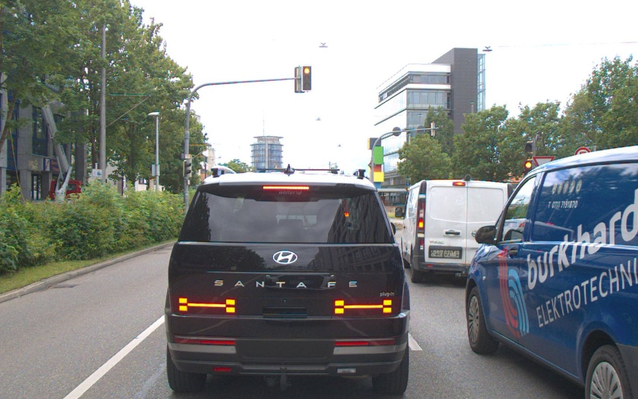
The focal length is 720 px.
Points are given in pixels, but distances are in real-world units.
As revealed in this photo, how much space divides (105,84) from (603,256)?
1543 inches

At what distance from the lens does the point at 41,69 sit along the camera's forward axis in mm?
27749

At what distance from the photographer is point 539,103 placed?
59861 millimetres

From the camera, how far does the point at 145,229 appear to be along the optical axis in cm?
2212

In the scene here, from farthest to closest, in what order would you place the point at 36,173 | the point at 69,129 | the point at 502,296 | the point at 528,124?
the point at 528,124, the point at 36,173, the point at 69,129, the point at 502,296

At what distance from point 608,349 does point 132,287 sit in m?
10.5

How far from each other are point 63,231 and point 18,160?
90.4 ft

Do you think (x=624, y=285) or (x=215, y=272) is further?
(x=215, y=272)

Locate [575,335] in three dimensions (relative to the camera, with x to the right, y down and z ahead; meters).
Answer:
(1.80, 0.91, 5.10)

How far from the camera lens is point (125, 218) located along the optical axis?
67.6 feet

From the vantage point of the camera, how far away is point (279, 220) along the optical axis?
6.92 metres

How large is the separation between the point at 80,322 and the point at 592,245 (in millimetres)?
6884

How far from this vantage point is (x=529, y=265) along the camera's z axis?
6.03 metres

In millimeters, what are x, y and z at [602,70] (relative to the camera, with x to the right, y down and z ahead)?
(24983, -10820, 63879)

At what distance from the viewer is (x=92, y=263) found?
56.2 ft

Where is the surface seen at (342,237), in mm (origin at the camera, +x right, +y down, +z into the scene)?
(159, 246, 4943)

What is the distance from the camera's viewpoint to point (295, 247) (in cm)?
490

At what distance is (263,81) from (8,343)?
21153 mm

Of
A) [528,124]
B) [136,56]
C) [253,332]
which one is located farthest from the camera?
[528,124]

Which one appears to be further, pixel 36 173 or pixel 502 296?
pixel 36 173

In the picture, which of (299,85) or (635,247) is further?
(299,85)

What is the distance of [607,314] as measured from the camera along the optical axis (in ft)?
14.9

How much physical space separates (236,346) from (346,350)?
73 centimetres
